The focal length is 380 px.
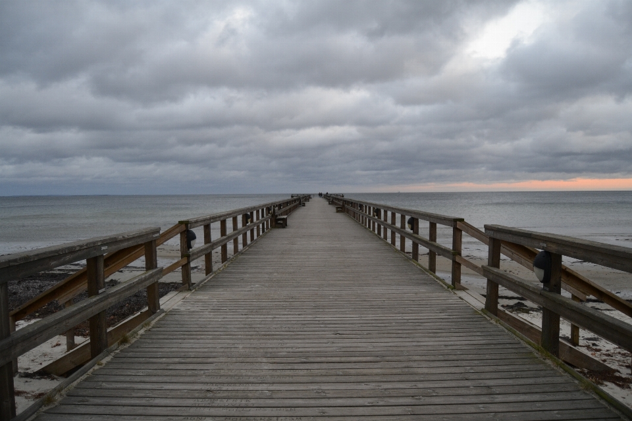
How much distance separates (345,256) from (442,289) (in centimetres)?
292

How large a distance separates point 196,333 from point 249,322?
1.96 ft

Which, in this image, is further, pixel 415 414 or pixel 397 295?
pixel 397 295

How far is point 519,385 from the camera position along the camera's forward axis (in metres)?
2.88

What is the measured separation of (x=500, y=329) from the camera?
3.99 m

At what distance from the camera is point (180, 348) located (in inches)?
140

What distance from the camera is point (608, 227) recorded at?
1307 inches

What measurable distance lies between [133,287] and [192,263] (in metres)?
12.8

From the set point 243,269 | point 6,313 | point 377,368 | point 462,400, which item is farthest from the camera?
point 243,269

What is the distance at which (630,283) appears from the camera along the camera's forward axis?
40.1ft

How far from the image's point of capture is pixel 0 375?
231 cm

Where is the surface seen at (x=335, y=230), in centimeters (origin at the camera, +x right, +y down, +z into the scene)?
(70, 72, 1370)

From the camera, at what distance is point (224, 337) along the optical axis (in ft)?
12.6

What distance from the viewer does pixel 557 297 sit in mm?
3086

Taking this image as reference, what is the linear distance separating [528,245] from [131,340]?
152 inches

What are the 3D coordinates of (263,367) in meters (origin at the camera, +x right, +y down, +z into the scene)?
(-0.44, 1.31, 3.19)

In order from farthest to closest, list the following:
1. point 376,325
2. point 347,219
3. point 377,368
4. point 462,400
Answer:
point 347,219 > point 376,325 > point 377,368 > point 462,400

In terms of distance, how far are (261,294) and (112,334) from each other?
1903mm

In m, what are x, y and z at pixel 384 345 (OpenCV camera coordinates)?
(0.65, 1.28, 3.64)

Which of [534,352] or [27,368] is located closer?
[534,352]

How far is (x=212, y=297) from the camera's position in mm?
5309

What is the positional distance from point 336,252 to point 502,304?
463cm

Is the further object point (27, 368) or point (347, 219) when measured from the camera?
point (347, 219)
